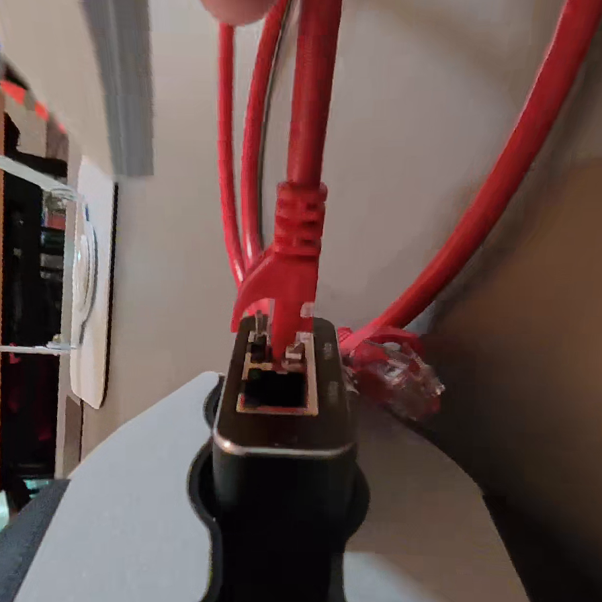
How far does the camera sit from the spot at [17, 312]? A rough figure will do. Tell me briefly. It's 173 centimetres away.
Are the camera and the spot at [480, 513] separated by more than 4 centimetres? Yes
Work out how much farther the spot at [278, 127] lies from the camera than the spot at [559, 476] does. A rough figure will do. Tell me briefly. 12 centimetres more distance.
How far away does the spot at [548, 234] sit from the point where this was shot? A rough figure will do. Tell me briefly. I'd estimate 11 centimetres.
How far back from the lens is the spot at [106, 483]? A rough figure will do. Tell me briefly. Around 9 centimetres.
